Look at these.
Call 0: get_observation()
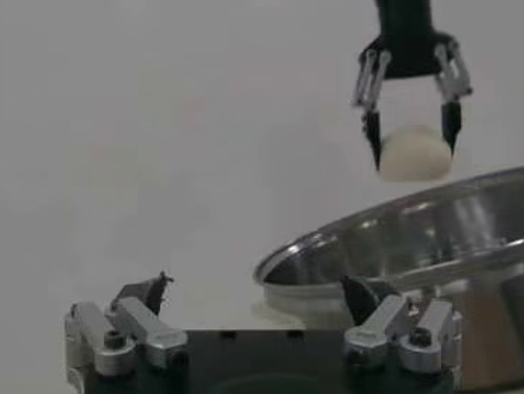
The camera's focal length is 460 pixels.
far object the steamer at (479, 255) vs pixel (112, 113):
pixel (112, 113)
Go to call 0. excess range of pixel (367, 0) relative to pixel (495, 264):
44 cm
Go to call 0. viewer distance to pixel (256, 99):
66 cm
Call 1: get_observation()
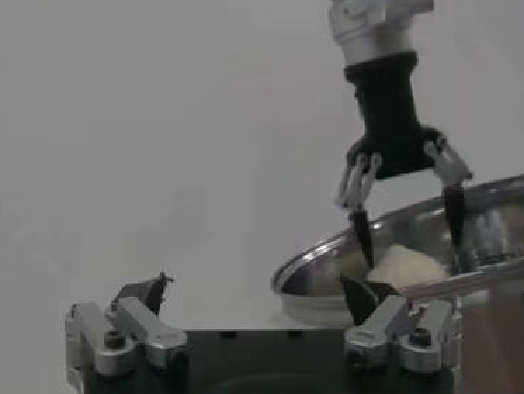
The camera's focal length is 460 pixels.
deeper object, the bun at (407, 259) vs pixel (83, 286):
pixel (83, 286)
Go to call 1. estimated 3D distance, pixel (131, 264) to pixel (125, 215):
7 cm
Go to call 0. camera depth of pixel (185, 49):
63 cm
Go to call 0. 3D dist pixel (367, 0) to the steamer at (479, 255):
55 cm
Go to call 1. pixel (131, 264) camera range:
63 cm
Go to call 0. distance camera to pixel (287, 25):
66 cm
